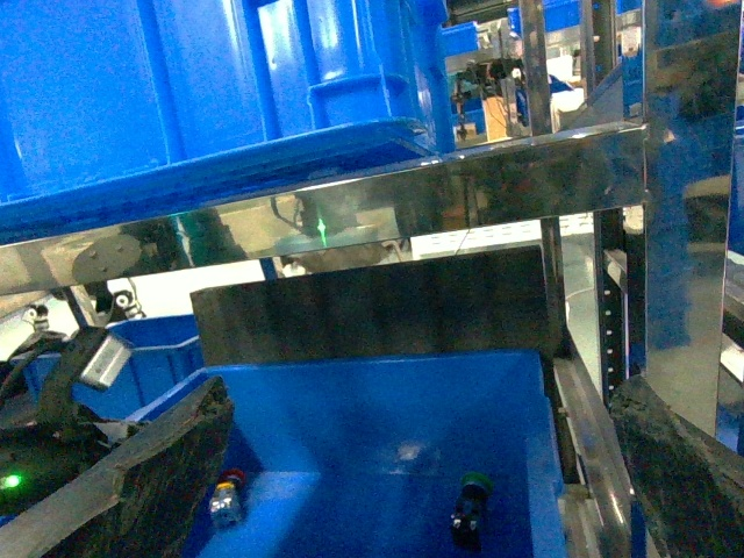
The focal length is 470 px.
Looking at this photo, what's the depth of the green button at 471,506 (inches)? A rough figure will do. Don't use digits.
nineteen inches
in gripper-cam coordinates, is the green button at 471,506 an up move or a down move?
down
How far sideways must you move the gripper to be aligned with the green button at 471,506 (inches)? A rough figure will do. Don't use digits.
right three inches
